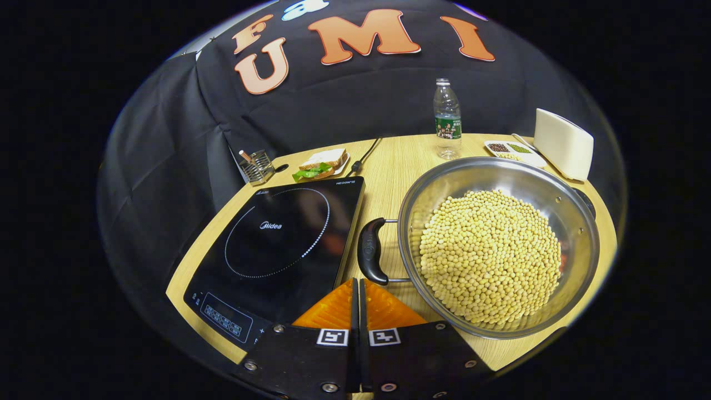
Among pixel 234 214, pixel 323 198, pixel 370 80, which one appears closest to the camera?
pixel 323 198

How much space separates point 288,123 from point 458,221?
29.14 inches

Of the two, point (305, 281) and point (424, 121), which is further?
point (424, 121)

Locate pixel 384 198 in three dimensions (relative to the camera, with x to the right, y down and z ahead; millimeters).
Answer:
(49, -12, 322)

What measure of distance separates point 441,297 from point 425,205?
0.432ft

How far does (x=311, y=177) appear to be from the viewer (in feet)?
1.262

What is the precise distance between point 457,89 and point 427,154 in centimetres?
35.3

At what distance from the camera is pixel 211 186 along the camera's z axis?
24.95 inches

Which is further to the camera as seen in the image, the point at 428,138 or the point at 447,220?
the point at 428,138

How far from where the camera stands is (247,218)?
27.3cm

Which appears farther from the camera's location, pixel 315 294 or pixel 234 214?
pixel 234 214

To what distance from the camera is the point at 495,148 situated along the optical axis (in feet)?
1.122

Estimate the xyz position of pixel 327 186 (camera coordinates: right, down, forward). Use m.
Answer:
(-0.050, -0.034, 0.296)

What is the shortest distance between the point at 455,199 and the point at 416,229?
0.090 meters

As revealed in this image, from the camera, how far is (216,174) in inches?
25.54

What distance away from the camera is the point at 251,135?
681 millimetres

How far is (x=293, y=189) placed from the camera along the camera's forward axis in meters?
0.312

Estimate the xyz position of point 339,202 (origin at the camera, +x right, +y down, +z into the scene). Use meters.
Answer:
(-0.025, -0.003, 0.256)

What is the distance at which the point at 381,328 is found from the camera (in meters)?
0.073

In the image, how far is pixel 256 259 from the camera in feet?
0.641

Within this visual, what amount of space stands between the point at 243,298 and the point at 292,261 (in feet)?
0.281

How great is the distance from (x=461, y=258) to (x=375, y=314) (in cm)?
13.5

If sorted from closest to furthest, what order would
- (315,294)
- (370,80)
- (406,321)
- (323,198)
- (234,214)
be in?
(406,321) < (315,294) < (323,198) < (234,214) < (370,80)
